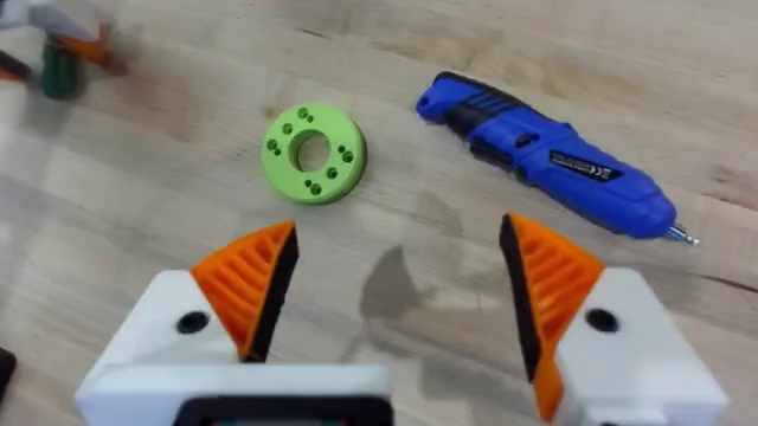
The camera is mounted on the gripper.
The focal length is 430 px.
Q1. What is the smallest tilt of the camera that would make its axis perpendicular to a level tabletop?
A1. Around 12°.

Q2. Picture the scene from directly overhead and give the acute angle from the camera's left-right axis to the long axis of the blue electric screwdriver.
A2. Around 35°.

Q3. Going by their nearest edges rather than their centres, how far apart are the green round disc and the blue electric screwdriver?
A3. Around 51 mm.

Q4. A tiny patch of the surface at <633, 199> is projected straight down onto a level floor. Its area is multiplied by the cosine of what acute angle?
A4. Around 17°.

